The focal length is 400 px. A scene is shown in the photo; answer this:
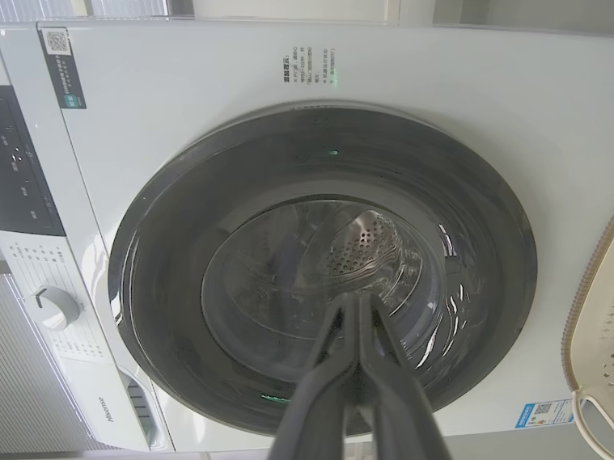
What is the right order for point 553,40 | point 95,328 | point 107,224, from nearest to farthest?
1. point 553,40
2. point 107,224
3. point 95,328

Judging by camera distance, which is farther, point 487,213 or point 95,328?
point 95,328

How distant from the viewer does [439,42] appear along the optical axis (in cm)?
36.6

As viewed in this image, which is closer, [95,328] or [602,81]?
[602,81]

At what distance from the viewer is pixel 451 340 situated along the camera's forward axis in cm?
49.8

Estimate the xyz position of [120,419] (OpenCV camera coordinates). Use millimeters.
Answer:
(-285, 289, 602)

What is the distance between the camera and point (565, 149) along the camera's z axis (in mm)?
407

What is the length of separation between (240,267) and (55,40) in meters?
0.270

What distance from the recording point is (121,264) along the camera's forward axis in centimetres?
41.2

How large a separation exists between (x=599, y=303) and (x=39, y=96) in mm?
657

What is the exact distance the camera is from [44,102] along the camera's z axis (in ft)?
1.284

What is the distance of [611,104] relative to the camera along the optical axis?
1.269 ft

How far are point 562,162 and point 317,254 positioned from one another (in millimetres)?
299

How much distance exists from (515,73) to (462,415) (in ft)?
1.662

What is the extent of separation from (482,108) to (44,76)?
0.402 m

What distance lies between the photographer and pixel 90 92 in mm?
387

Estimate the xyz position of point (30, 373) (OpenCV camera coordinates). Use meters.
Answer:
(-1.230, 0.642, 1.805)

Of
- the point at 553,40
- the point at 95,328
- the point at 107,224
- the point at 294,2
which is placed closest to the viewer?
the point at 553,40

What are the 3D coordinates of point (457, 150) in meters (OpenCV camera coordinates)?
(0.136, -0.072, 0.360)

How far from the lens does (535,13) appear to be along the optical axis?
823 mm

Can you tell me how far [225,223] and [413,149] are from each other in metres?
0.199

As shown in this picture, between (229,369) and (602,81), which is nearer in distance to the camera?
(602,81)

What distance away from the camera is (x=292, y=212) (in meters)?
0.461
